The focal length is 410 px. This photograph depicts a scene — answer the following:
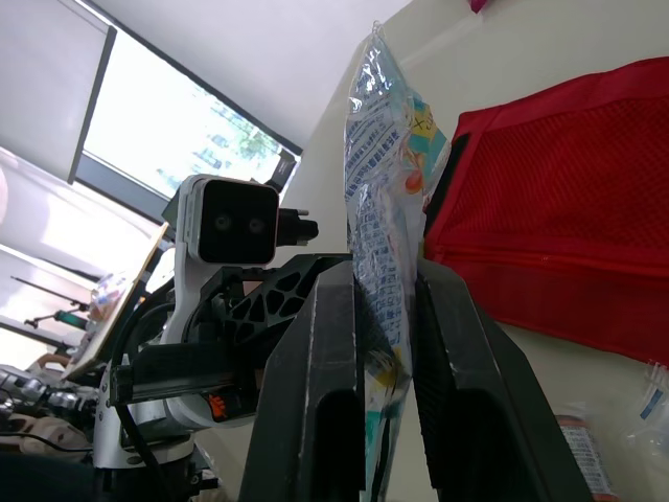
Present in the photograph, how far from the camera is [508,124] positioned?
306mm

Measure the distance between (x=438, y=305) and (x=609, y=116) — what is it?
239 mm

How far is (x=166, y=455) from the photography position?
255 millimetres

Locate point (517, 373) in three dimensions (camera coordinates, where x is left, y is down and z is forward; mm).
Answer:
(-29, 19, 62)

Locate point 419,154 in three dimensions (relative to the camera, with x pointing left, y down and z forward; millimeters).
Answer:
(-19, -21, 90)

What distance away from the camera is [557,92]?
0.280 metres

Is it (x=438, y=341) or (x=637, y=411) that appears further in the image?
(x=637, y=411)

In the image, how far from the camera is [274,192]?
0.697 feet

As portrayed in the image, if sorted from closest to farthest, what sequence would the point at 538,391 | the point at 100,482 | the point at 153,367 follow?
the point at 538,391
the point at 153,367
the point at 100,482

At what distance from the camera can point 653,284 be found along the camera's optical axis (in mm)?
181

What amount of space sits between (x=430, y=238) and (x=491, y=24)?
0.275m

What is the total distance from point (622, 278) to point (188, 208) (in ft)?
0.711

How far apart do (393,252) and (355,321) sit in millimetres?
14

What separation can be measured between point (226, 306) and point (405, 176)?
0.405 feet

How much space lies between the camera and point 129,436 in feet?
0.749

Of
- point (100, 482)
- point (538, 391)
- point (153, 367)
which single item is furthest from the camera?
point (100, 482)

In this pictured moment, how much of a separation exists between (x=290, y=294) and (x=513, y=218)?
0.173m

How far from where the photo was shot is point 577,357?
0.203 m

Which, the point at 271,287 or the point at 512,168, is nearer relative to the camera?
the point at 271,287

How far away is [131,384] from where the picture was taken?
0.150 m

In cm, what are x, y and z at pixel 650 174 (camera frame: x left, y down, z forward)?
(-16.2, -3.8, 20.1)

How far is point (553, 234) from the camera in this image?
0.753 feet

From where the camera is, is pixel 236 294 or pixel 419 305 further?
pixel 236 294
